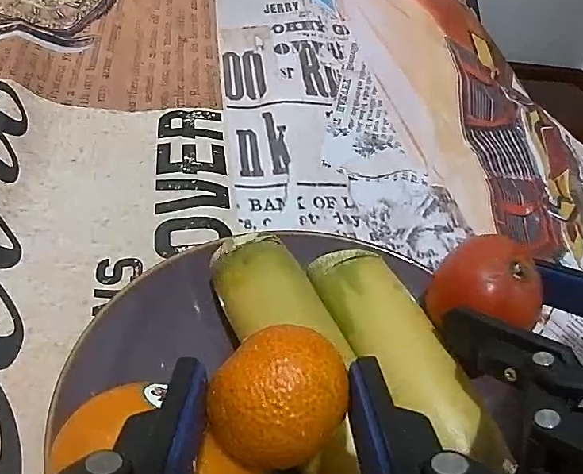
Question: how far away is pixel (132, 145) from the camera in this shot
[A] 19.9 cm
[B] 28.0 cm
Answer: B

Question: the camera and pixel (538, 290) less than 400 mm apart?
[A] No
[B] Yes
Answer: B

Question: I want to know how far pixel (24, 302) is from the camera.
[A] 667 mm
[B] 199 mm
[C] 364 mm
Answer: B

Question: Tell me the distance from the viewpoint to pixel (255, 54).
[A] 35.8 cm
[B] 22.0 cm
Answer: A

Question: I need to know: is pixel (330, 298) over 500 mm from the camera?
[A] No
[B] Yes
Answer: A

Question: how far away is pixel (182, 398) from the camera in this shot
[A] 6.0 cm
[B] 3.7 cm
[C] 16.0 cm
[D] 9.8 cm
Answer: D

